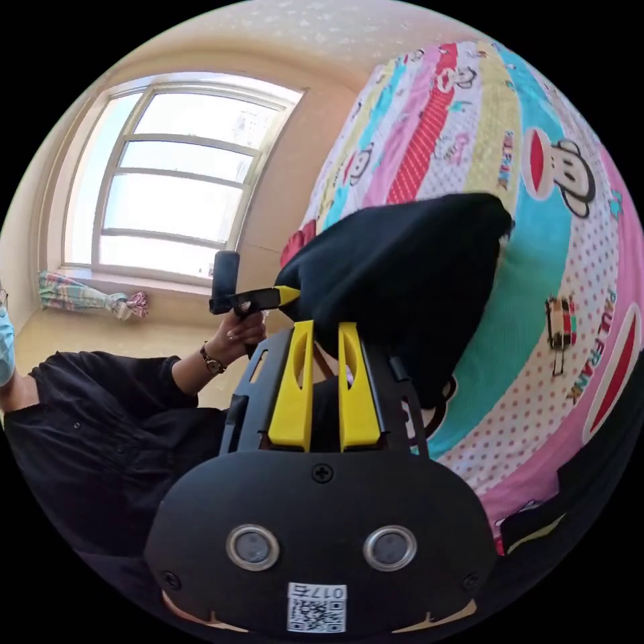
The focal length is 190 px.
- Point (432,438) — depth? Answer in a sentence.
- The distance from the camera to point (432,438) is 10.8 inches.
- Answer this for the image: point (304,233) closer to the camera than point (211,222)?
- Yes
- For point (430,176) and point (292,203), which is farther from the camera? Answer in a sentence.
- Between point (430,176) and point (292,203), the one lying at greater depth is point (292,203).
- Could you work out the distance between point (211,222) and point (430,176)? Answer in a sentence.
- Measured in 3D, the distance from point (211,222) to point (430,176) is 69.0 inches.
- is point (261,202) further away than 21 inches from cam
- Yes
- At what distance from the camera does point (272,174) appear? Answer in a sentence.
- From the lens, point (272,174) is about 45.5 inches away.
